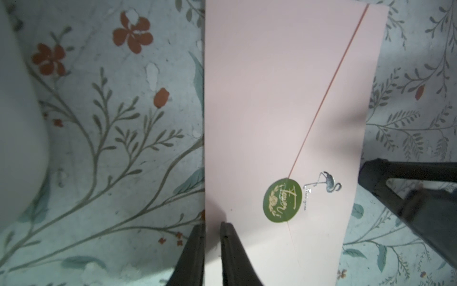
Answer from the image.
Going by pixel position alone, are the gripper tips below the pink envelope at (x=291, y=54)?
Yes.
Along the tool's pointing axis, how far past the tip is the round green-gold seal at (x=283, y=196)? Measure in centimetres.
About 1.3 cm, forward only.
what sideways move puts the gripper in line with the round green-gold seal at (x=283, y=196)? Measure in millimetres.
41 mm right to line up with the round green-gold seal at (x=283, y=196).
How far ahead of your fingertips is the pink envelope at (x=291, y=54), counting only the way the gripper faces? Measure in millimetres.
36 mm or so.
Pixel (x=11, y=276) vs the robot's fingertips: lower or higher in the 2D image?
Pixel (x=11, y=276) is lower in the 2D image.
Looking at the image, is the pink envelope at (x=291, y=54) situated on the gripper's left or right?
For the pink envelope at (x=291, y=54), it's right.
